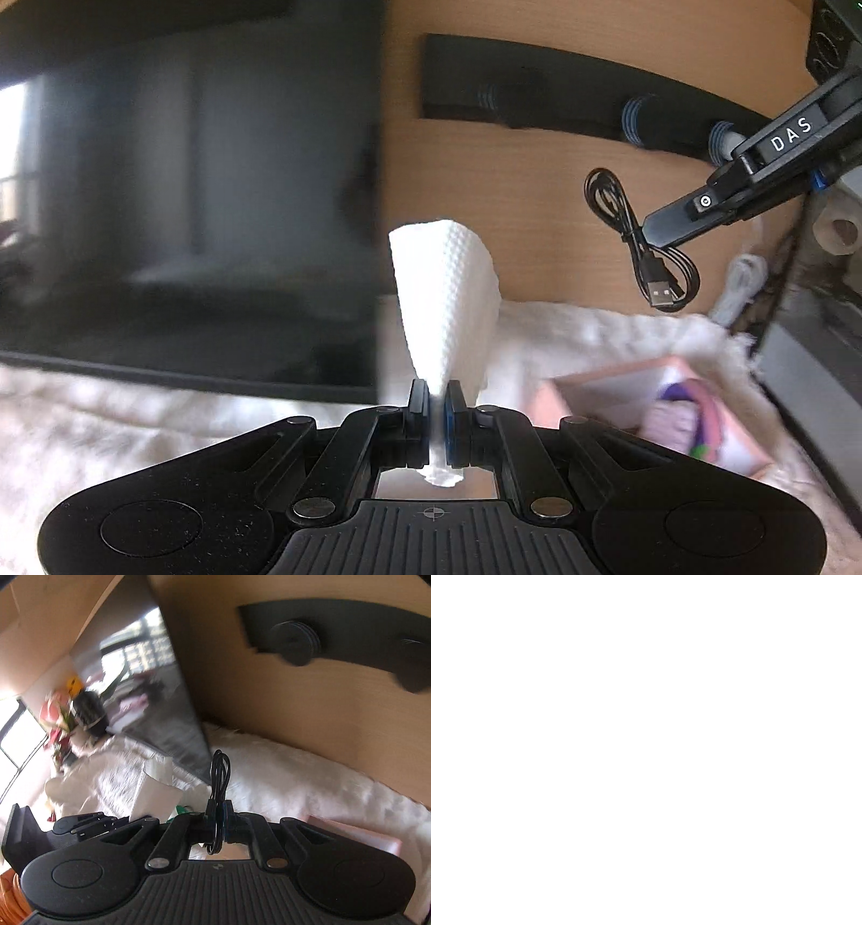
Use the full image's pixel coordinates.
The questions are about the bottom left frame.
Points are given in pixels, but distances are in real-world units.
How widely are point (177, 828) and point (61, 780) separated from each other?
0.901 m

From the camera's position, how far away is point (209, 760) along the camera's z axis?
333mm

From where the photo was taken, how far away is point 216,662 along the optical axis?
351 millimetres

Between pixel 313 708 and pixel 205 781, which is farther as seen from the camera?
pixel 205 781

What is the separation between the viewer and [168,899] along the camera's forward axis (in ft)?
0.135

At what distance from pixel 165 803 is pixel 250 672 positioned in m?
0.250

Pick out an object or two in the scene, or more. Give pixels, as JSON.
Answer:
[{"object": "black cable", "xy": [221, 774]}]

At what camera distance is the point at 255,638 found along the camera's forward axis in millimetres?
249

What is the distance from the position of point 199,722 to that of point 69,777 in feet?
2.425

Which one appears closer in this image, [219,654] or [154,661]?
[154,661]

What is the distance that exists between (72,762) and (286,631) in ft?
3.269

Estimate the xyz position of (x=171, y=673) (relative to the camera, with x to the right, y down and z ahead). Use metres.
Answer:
(-0.064, -0.113, 0.246)

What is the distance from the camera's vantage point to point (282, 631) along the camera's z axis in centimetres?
19.4

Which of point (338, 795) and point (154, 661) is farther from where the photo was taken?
point (338, 795)

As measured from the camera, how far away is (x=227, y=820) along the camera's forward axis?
0.096 metres

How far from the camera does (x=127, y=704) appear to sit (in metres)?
0.457

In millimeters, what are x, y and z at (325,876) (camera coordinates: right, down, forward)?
(32, 35, 46)

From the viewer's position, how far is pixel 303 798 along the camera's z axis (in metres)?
0.342
